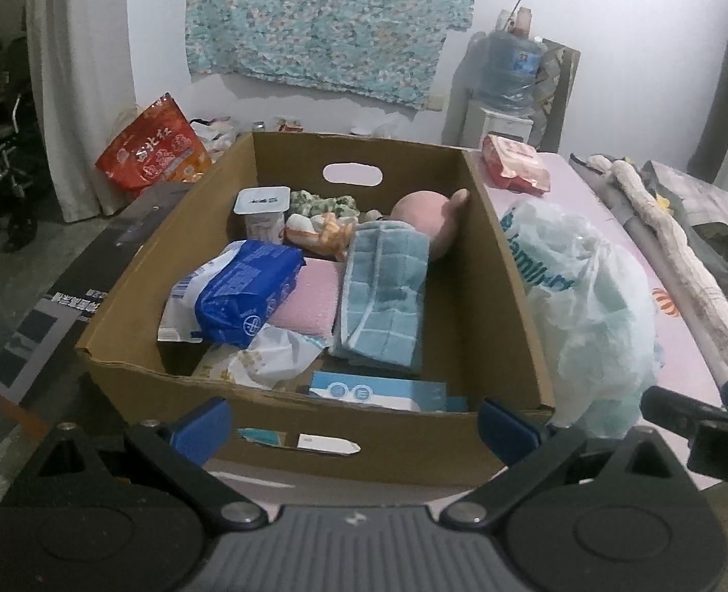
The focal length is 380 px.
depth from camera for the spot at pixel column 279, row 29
1.57 m

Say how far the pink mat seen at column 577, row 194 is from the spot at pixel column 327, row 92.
1.50 m

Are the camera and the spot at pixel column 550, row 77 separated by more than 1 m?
yes

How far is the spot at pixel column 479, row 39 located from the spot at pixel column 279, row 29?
1.00 m

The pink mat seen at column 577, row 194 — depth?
0.69 m

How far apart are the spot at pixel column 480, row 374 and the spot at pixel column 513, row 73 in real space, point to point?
1.69 m

